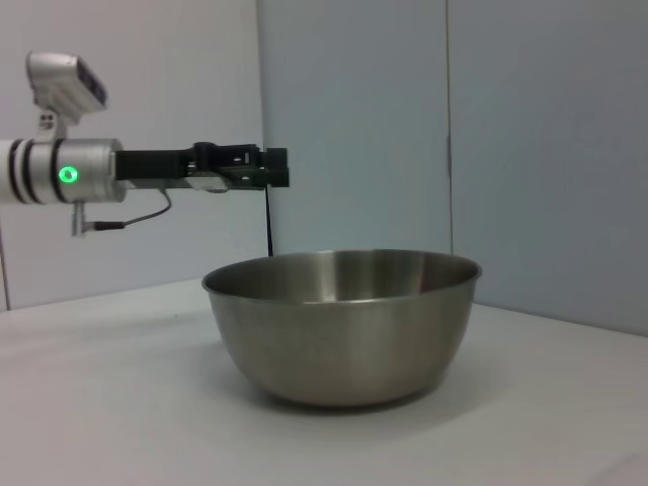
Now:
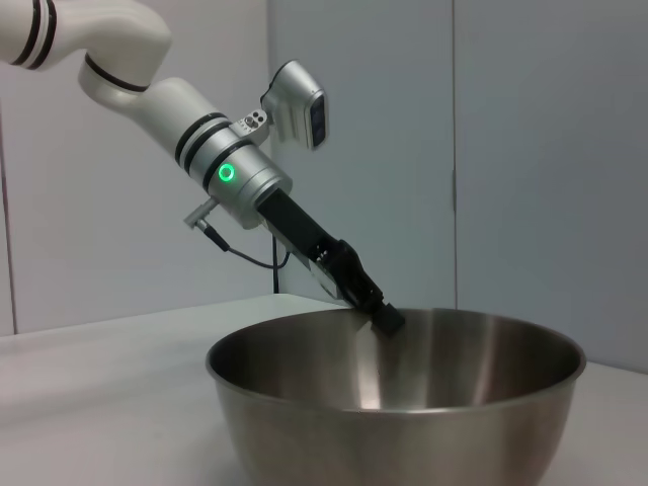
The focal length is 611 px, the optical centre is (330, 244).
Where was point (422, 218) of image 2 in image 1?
[417, 185]
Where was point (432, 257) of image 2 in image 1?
[428, 225]
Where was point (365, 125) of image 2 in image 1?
[357, 91]
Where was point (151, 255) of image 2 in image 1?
[143, 229]
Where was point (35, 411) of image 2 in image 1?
[30, 385]
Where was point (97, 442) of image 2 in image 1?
[93, 414]
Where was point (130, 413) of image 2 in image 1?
[125, 385]
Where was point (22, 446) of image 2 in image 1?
[17, 419]
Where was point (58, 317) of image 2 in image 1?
[51, 292]
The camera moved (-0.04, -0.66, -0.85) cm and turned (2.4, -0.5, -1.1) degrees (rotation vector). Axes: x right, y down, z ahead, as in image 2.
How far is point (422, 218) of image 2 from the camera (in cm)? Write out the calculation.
Match in image 1: (417, 185)
Lens distortion: small
With the camera's turn undone = (417, 185) rotated by (-2.4, 0.5, 1.1) degrees = (423, 212)
Shift in y = 212 - 218 = -6 px, too small to triangulate
Depth ≈ 77.4 cm
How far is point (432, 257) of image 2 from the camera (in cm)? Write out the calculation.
Match in image 1: (428, 225)
Lens distortion: small
With the camera's turn undone = (428, 225) rotated by (-2.4, 0.5, 1.1) degrees = (434, 253)
Shift in y = 253 - 257 = -4 px, too small to triangulate
Depth ≈ 76.8 cm
